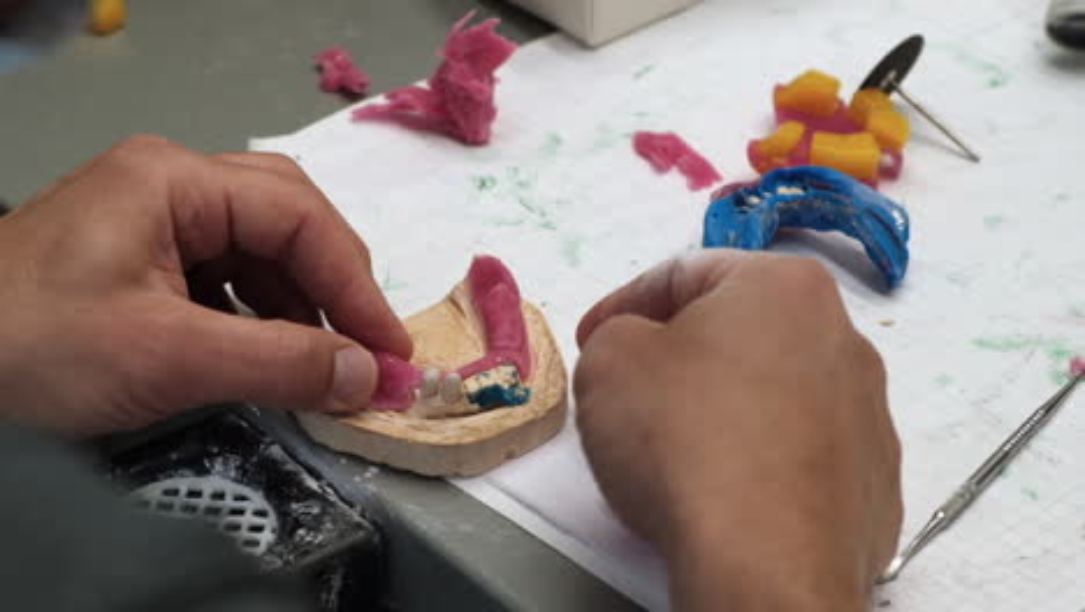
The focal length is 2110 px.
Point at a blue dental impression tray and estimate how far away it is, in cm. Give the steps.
Location: (812, 212)
Endpoints: (712, 202), (907, 226)
Size in pixels = sqrt((907 - 712)**2 + (226 - 202)**2) = 196 px
Physical size ~ 6.3 cm
Depth = focal length * physical size / size in pixels = 2110 * 6.3 / 196 = 67.8 cm
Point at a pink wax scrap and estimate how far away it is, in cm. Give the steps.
Location: (453, 86)
Endpoints: (406, 126), (508, 40)
Size in pixels = sqrt((508 - 406)**2 + (126 - 40)**2) = 133 px
Physical size ~ 4.7 cm
Depth = focal length * physical size / size in pixels = 2110 * 4.7 / 133 = 74.6 cm
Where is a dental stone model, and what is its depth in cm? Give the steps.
Location: (462, 385)
Endpoints: (360, 455), (545, 323)
Size in pixels = sqrt((545 - 360)**2 + (455 - 323)**2) = 227 px
Physical size ~ 6.6 cm
Depth = focal length * physical size / size in pixels = 2110 * 6.6 / 227 = 61.3 cm
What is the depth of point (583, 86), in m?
0.78
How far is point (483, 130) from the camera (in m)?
0.74
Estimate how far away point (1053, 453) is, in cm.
61.0
